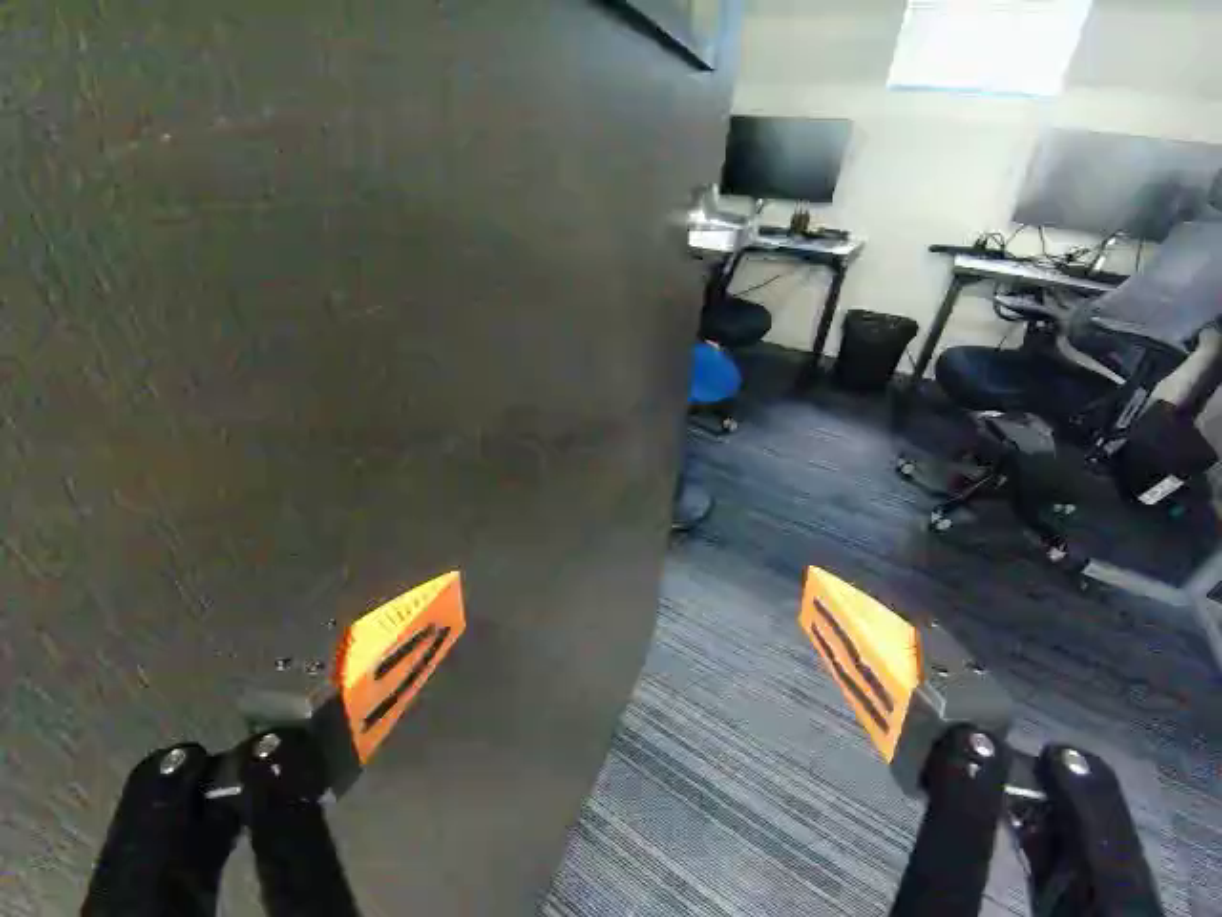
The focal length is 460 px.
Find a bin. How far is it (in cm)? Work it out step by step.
Pixel: (875, 339)
Edge pixels: (867, 391), (883, 314)
Size in pixels = √((883 - 867)² + (391 - 314)²) = 79 px
True size ≈ 40.8 cm
Distance = focal length · true size / size in pixels = 460 · 40.8 / 79 = 237.6 cm
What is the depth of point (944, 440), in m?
2.170
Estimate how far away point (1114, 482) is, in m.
1.972
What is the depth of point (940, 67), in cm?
197.1
